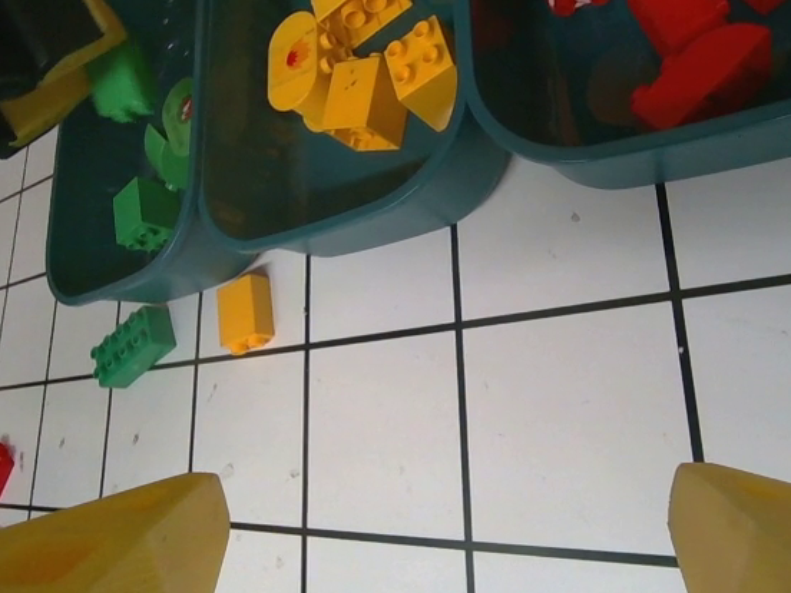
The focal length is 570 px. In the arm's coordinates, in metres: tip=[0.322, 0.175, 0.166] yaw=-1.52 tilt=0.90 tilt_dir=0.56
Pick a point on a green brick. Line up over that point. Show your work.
Green brick: at (132, 345)
Going straight down, the gripper lands at: (652, 470)
Gap right in the image ≈ -0.324 m
Gap up in the image ≈ 0.083 m
Image right, in the arm's axes = (cos(yaw), sin(yaw)) = (cos(-1.52), sin(-1.52)) = (0.051, -0.999)
Image up, in the arm's axes = (-sin(yaw), cos(yaw)) = (0.999, 0.051)
Move = gap right × image right + gap up × image up = -0.324 × (0.051, -0.999) + 0.083 × (0.999, 0.051) = (0.066, 0.328) m
Target = tip + move = (0.322, 0.175) + (0.066, 0.328) = (0.388, 0.503) m
Length of the move = √(0.066² + 0.328²) = 0.335 m
Lined up already (within 0.02 m)? 0.335 ≥ 0.02, so no
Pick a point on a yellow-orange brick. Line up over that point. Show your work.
Yellow-orange brick: at (245, 312)
Going straight down, the gripper lands at: (652, 470)
Gap right in the image ≈ -0.217 m
Gap up in the image ≈ 0.091 m
Image right, in the arm's axes = (cos(yaw), sin(yaw)) = (cos(-1.52), sin(-1.52)) = (0.051, -0.999)
Image up, in the arm's axes = (-sin(yaw), cos(yaw)) = (0.999, 0.051)
Move = gap right × image right + gap up × image up = -0.217 × (0.051, -0.999) + 0.091 × (0.999, 0.051) = (0.080, 0.221) m
Target = tip + move = (0.322, 0.175) + (0.080, 0.221) = (0.402, 0.396) m
Length of the move = √(0.080² + 0.221²) = 0.235 m
Lined up already (within 0.02 m)? 0.235 ≥ 0.02, so no
